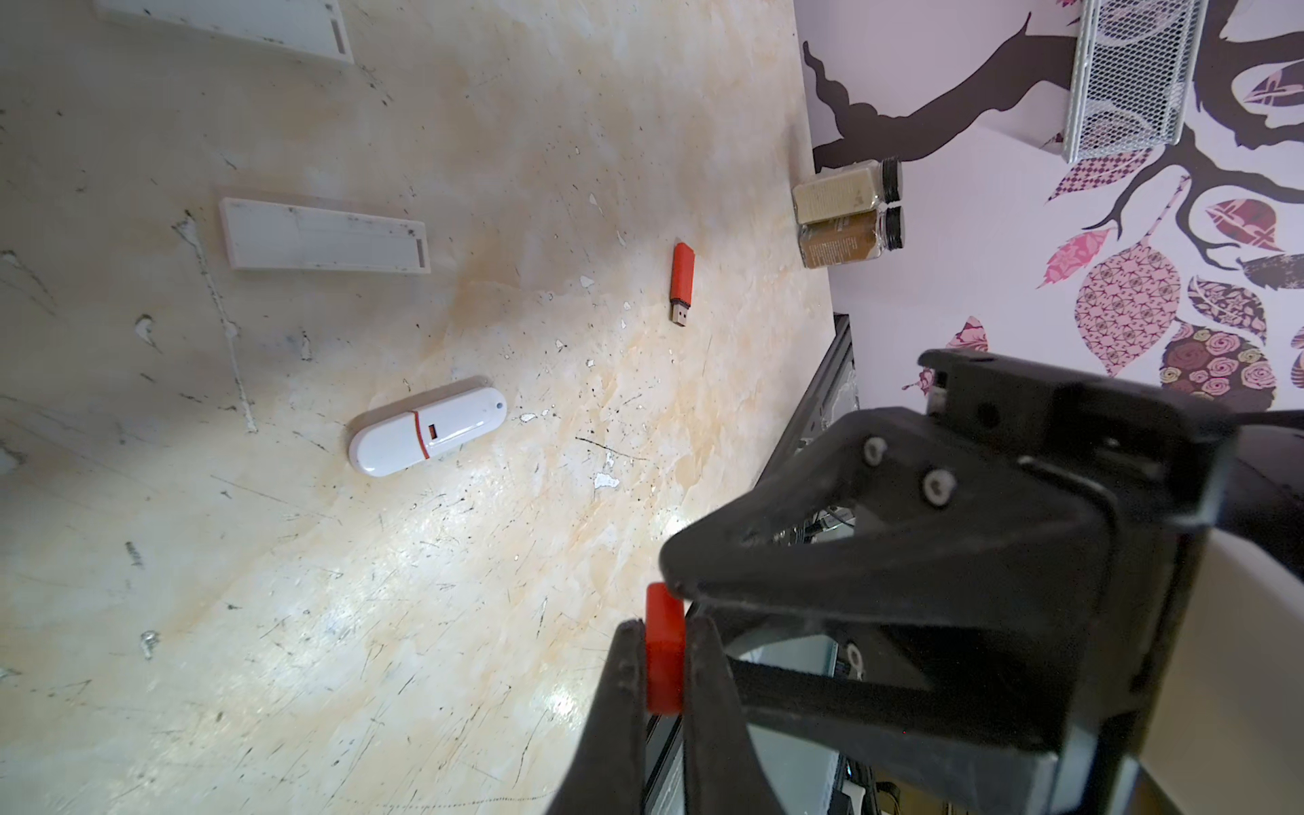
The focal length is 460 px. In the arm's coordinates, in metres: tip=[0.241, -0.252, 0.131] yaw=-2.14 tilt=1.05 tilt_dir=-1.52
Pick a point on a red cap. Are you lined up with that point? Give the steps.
Red cap: at (663, 663)
Spot straight below the gripper: (386, 554)
Gap right in the image ~ -0.008 m, after correcting for the viewing angle (in raw pixels, the point is right of the landing spot)
Gap up in the image ~ 0.002 m
Image right, in the arm's axes = (cos(yaw), sin(yaw)) = (cos(-2.14), sin(-2.14)) = (-0.539, -0.842)
Image up, in the arm's axes = (-sin(yaw), cos(yaw)) = (0.842, -0.539)
Move = gap right * image right + gap up * image up = -0.008 * (-0.539, -0.842) + 0.002 * (0.842, -0.539) = (0.006, 0.006) m
Target = tip + move = (0.241, -0.252) + (0.006, 0.006) = (0.247, -0.246) m
Length of the move = sqrt(0.006**2 + 0.006**2) = 0.008 m
Lined up (within 0.02 m)? 0.008 < 0.02, so yes
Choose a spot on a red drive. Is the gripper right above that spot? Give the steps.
Red drive: at (684, 283)
Spot straight below the gripper: (386, 554)
Gap right in the image ~ 0.187 m
Gap up in the image ~ 0.134 m
Image right, in the arm's axes = (cos(yaw), sin(yaw)) = (cos(-2.14), sin(-2.14)) = (-0.539, -0.842)
Image up, in the arm's axes = (-sin(yaw), cos(yaw)) = (0.842, -0.539)
Move = gap right * image right + gap up * image up = 0.187 * (-0.539, -0.842) + 0.134 * (0.842, -0.539) = (0.012, -0.230) m
Target = tip + move = (0.241, -0.252) + (0.012, -0.230) = (0.253, -0.482) m
Length of the move = sqrt(0.012**2 + (-0.230)**2) = 0.230 m
Lined up (within 0.02 m)? 0.230 >= 0.02, so no
